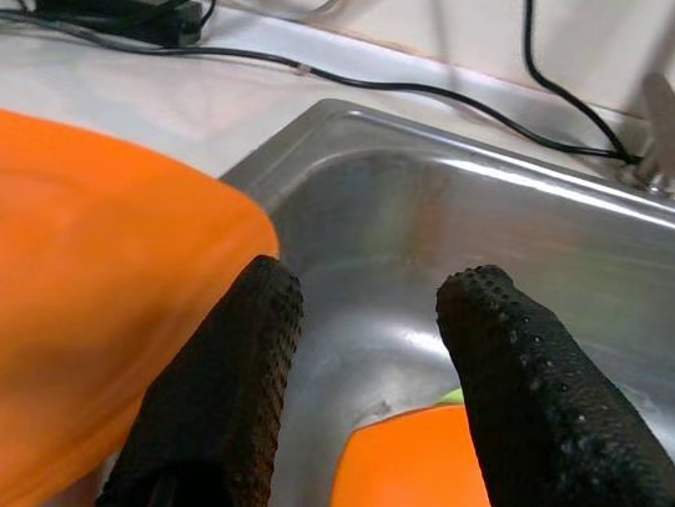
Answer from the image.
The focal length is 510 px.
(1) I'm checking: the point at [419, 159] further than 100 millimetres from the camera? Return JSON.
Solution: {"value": true}
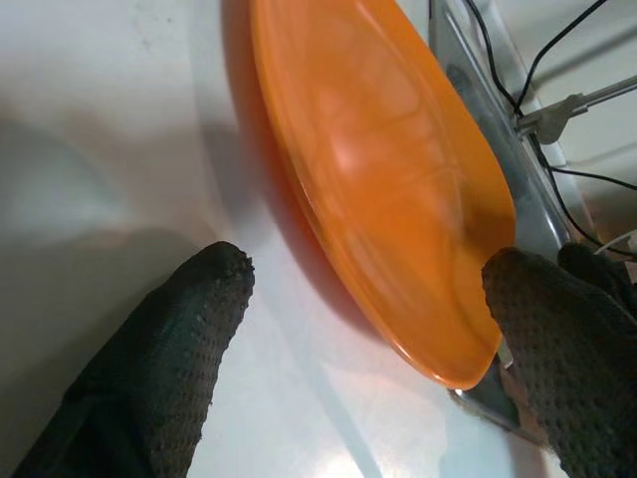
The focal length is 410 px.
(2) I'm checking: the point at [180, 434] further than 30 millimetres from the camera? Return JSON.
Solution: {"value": true}
